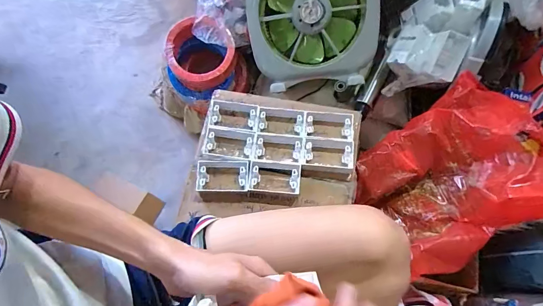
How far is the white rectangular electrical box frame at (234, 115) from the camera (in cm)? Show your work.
Edge pixels: (209, 111), (258, 117)
True size ≈ 13.2 cm
Apparent size = √((258 − 209)² + (117 − 111)²) = 49 px
Focal length ≈ 320 px
Depth = focal length × true size ÷ apparent size = 320 × 13.2 ÷ 49 = 86.2 cm
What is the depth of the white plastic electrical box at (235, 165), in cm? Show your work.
Edge pixels: (196, 175), (248, 176)
True size ≈ 12.8 cm
Apparent size = √((248 − 196)² + (176 − 175)²) = 52 px
Depth = focal length × true size ÷ apparent size = 320 × 12.8 ÷ 52 = 78.8 cm
